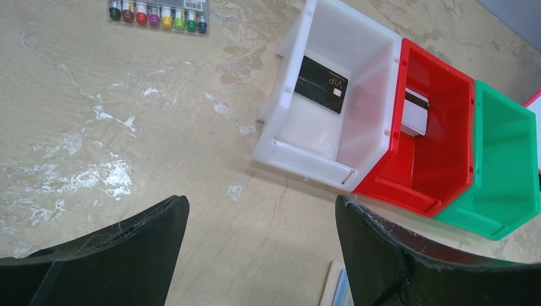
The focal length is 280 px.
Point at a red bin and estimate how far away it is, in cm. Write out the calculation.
Position in the image: (420, 178)
Opposite edges: (405, 208), (452, 66)
Apparent span = sqrt((452 - 405)^2 + (208 - 66)^2) = 150 px
Real span ≈ 18.2 cm
Depth = focal length * real span / apparent span = 280 * 18.2 / 150 = 34.0 cm
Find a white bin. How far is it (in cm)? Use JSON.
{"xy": [327, 146], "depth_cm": 33.6}
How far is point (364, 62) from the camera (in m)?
0.344
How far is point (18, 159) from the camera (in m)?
0.225
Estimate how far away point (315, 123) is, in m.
0.336
